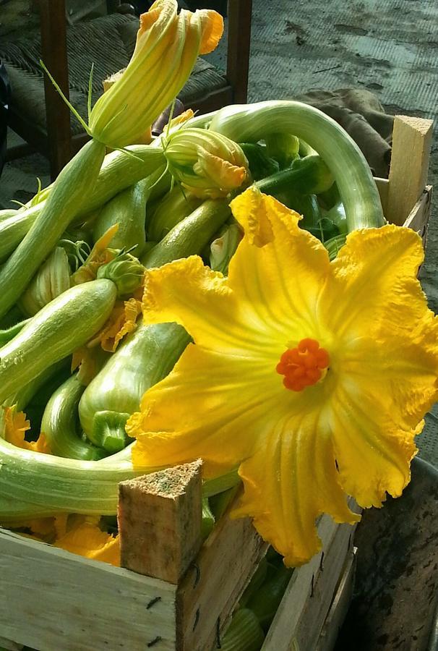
Q1. How wide must the gripper open to fit around the unopened squash flower bud at x=206, y=162? No need to be exact. Tell me briefly.
A1. About 4 cm, judging by the image.

Q2. How far off is the flower petal at x=277, y=269 from the orange stamen at x=303, y=364? No need to be exact. Tell me briefly.
A2. Best guess: 5 cm.

Q3. Planning a pinch grasp: is the flower petal at x=277, y=269 narrower than the 8 cm finger gap?
A3. Yes.

Q4. Give me the width of the orange stamen at x=303, y=364, please. No need to be exact. Tell me briefly.
A4. Just about 2 cm.

